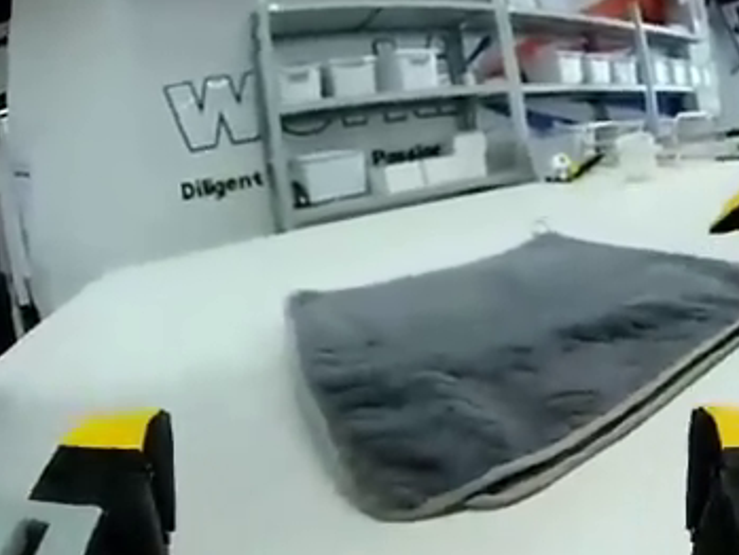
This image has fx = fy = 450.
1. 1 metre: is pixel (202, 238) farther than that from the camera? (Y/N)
Y.
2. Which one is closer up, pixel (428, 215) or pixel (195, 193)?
Pixel (428, 215).
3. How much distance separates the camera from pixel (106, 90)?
2.28 metres.
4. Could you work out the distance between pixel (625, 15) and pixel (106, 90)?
4.83 metres.
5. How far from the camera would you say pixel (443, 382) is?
0.28 metres.
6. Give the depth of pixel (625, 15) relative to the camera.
3.58 metres.
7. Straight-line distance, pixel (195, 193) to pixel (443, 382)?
2.70 metres.
